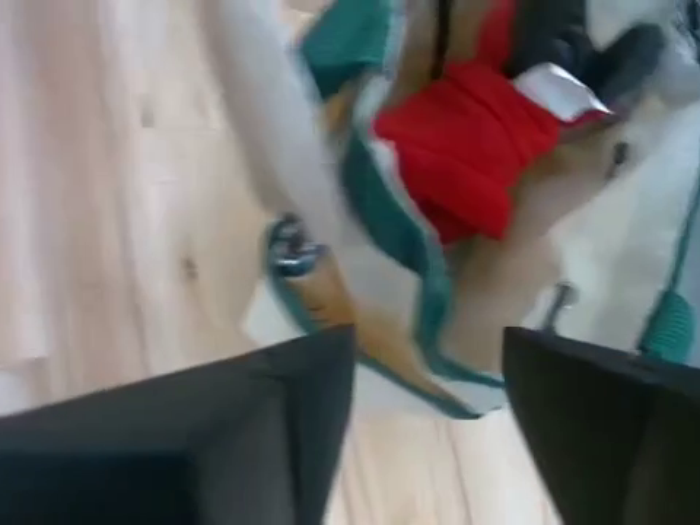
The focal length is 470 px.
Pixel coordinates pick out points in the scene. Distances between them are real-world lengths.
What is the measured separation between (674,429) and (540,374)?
30 mm

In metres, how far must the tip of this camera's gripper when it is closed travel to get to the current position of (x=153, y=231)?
0.16

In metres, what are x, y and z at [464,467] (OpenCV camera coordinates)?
(0.066, 0.117, 0.265)

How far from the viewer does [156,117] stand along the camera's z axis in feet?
0.78

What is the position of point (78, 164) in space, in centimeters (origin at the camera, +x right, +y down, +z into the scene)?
(-11.9, -4.3, 21.7)

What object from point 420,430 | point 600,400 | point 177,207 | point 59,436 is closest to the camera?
point 59,436

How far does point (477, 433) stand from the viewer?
275mm

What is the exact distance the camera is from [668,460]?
4.8cm

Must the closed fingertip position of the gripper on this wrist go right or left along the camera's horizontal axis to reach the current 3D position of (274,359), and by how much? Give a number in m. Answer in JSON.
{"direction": "left", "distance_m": 0.030}

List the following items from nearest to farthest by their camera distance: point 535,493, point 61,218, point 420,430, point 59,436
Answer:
point 59,436
point 61,218
point 420,430
point 535,493

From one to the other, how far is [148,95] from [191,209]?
60mm

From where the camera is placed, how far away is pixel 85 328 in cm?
20.3

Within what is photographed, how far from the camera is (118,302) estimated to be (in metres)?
0.21

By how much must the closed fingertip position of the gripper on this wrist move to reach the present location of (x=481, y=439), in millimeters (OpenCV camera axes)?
(59, 86, 167)

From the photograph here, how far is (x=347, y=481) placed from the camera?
0.772 feet

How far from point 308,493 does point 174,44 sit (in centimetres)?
24.6

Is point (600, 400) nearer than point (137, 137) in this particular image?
Yes

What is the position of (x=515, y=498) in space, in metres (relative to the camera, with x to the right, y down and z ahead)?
(0.100, 0.142, 0.276)

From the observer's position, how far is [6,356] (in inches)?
7.47

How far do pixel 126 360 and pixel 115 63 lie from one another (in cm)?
14.0

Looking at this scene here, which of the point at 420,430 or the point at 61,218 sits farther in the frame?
the point at 420,430

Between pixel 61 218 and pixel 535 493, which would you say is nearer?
pixel 61 218

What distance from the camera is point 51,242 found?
20.5cm

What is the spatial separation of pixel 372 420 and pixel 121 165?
17.4 cm

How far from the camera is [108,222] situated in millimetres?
216

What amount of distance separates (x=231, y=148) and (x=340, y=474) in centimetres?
17.4

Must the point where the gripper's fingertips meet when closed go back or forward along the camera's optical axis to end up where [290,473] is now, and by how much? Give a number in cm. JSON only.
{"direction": "back", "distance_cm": 4.7}
